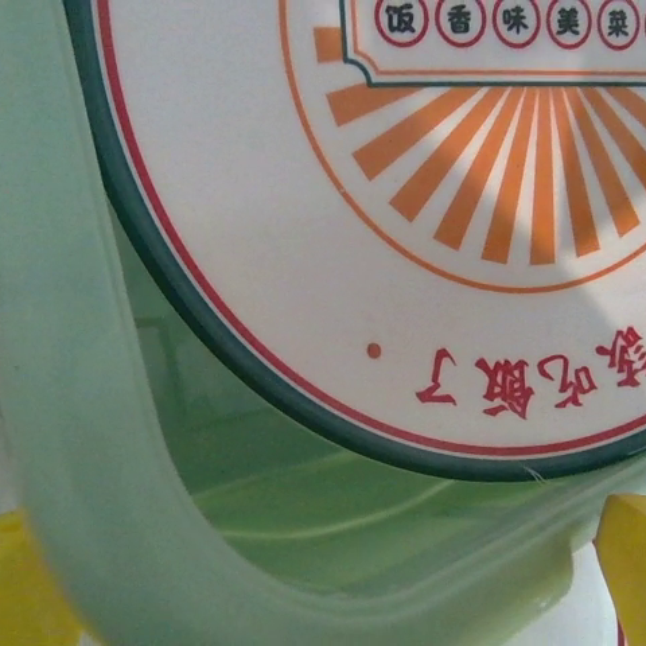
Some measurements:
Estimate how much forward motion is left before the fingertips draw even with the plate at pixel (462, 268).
Something like 37 mm.
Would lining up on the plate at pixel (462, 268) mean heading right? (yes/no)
Yes
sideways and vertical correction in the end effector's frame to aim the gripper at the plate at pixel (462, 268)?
It's 24 mm right and 34 mm up in the gripper's frame.
